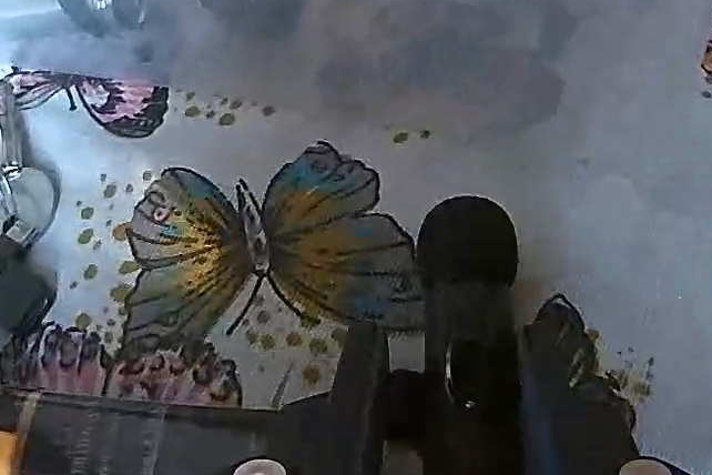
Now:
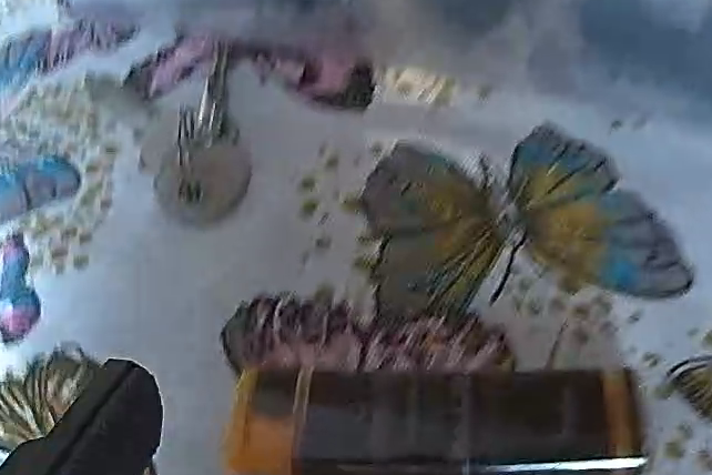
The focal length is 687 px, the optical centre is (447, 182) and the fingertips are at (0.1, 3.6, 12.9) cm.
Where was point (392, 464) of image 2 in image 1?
out of view
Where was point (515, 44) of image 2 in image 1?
[304, 59]
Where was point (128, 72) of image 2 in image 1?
out of view
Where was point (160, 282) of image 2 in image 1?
out of view
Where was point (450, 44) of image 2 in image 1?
[238, 63]
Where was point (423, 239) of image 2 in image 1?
[175, 267]
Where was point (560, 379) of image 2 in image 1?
[273, 417]
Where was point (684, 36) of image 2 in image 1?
[481, 36]
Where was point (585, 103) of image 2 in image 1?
[371, 118]
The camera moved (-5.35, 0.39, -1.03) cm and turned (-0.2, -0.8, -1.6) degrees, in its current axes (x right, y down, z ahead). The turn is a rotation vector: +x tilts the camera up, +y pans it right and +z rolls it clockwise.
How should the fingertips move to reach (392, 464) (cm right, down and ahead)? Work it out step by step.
In image 1: out of view, so can't triangulate
Depth by eye: about 11.5 cm
Right of the camera: about -1.0 cm
Down from the camera: about 5.0 cm
From the fingertips = (right, down, depth) - fingertips = (-1.0, 5.0, 11.5) - (0.1, 3.6, 12.9) = (-1.1, 1.4, -1.4) cm
Between the fingers? yes
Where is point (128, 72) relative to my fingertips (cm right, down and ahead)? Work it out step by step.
In image 1: out of view, so can't triangulate
Depth by eye: about 19.5 cm
Right of the camera: about -9.9 cm
Down from the camera: about -3.4 cm
From the fingertips = (right, down, depth) - fingertips = (-9.9, -3.4, 19.5) - (0.1, 3.6, 12.9) = (-10.0, -7.0, 6.6) cm
Between the fingers? no
